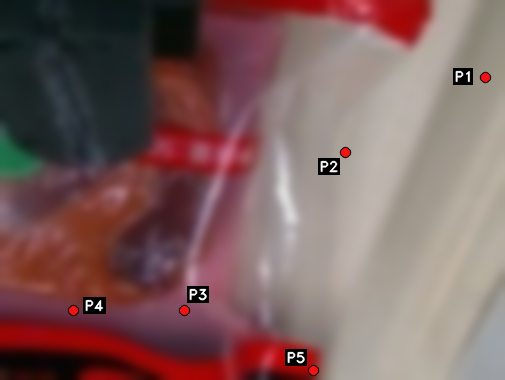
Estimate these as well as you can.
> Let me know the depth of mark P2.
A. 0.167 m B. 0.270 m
A
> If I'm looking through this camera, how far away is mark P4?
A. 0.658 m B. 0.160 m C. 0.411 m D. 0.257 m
B
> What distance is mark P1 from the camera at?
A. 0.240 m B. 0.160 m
B
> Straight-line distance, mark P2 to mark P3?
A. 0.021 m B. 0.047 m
B
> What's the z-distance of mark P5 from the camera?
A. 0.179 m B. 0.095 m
A
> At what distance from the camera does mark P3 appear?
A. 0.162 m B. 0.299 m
A
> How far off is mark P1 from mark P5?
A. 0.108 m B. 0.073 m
B
